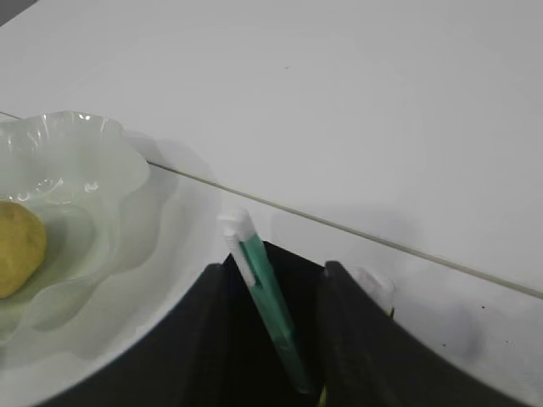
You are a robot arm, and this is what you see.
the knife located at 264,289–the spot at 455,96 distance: 0.287m
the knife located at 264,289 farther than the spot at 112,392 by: 0.130m
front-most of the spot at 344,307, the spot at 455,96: the spot at 344,307
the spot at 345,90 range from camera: 0.417m
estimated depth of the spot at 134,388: 0.063m
